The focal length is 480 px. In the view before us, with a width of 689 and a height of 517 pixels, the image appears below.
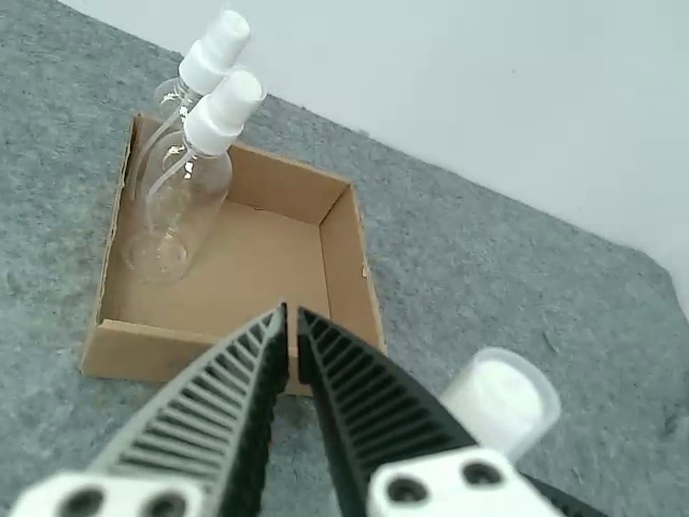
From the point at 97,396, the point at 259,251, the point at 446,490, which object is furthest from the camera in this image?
the point at 259,251

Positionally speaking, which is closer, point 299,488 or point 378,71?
point 299,488

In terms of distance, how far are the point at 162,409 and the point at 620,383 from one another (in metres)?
0.585

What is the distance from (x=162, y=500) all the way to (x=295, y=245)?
0.376 metres

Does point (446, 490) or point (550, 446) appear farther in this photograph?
point (550, 446)

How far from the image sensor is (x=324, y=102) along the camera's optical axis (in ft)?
1.818

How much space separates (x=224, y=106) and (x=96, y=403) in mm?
187

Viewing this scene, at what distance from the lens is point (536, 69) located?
1.736 ft

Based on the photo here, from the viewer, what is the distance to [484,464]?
0.078 m

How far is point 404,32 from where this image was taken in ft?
1.610

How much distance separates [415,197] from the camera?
57.0 cm

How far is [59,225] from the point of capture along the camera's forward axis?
1.099ft

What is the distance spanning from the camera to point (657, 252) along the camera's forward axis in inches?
30.39

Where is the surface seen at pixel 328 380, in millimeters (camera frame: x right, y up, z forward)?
(-3, -25, 106)

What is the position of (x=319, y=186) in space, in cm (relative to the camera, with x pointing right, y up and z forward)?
(-2.1, 7.0, 43.5)

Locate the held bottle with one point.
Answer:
(496,396)

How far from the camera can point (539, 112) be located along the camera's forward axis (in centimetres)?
57.3

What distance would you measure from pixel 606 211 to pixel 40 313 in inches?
27.65
